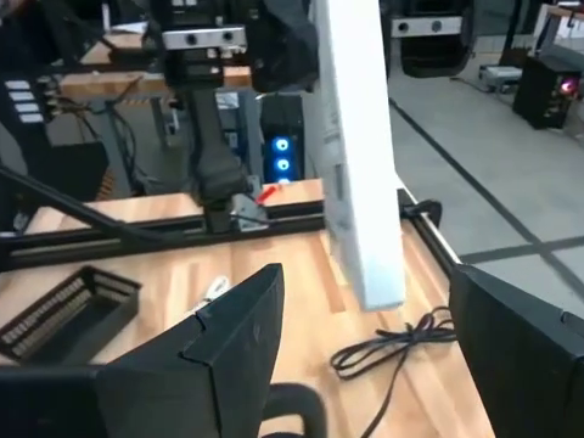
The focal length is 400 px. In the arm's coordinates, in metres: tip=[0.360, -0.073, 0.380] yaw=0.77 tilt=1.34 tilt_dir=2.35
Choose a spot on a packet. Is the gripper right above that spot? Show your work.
Packet: at (358, 159)
Where the gripper would land: below the image
Offset right in the image ≈ -0.005 m
Offset up in the image ≈ 0.032 m
Image right, in the arm's axes = (cos(yaw), sin(yaw)) = (cos(0.77), sin(0.77)) = (0.718, 0.696)
Image up, in the arm's axes = (-sin(yaw), cos(yaw)) = (-0.696, 0.718)
Move = offset right · image right + offset up · image up = -0.005 · (0.718, 0.696) + 0.032 · (-0.696, 0.718) = (-0.026, 0.019) m
Goal = tip + move = (0.360, -0.073) + (-0.026, 0.019) = (0.334, -0.054) m
Length of the move = √((-0.026)² + 0.019²) = 0.032 m
Lined up (within 0.02 m)? 0.032 ≥ 0.02, so no
